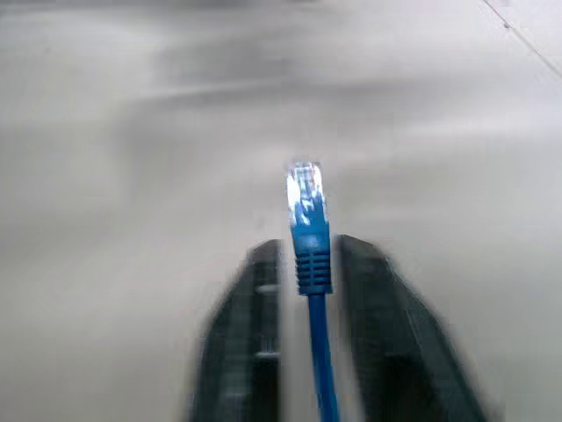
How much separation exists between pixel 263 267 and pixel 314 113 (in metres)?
0.108

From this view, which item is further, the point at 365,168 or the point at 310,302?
the point at 365,168

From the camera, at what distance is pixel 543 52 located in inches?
8.37

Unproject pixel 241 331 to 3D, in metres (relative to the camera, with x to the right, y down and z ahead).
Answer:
(-0.007, 0.023, 0.067)

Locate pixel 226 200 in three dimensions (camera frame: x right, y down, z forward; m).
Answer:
(-0.020, -0.004, 0.140)

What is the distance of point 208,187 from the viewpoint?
0.473 ft

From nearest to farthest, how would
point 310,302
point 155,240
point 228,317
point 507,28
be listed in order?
point 228,317
point 310,302
point 155,240
point 507,28

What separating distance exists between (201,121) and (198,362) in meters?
0.130

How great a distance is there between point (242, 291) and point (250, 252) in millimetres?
33

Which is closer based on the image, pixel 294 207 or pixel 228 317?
pixel 228 317

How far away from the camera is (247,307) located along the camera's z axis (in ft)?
0.234

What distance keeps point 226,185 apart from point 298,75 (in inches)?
3.40

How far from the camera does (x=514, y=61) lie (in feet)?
0.679

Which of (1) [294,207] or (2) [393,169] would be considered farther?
(2) [393,169]

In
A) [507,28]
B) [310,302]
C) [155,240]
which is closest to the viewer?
[310,302]

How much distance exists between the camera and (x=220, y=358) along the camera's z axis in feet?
0.207

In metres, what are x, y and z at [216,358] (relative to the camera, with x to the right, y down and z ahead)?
(-0.011, 0.027, 0.063)

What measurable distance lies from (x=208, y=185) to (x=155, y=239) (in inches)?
1.24

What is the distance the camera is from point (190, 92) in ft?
0.602

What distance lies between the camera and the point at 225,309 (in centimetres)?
7.3

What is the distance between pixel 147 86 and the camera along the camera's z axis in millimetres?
187

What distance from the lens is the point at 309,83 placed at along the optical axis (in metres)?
0.187

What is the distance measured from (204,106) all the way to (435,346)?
0.152 metres
